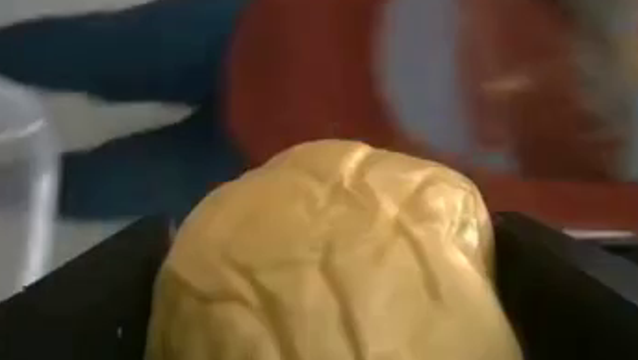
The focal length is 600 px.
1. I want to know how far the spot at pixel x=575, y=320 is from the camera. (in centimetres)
roughly 8.3cm
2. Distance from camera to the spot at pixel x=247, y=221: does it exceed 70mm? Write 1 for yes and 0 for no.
1
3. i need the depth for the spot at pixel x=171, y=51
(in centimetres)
roughly 79.0cm
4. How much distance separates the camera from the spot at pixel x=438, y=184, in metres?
roughly 0.098m
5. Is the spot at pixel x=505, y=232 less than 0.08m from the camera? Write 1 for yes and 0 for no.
0
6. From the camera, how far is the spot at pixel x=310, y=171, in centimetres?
roughly 9.7cm
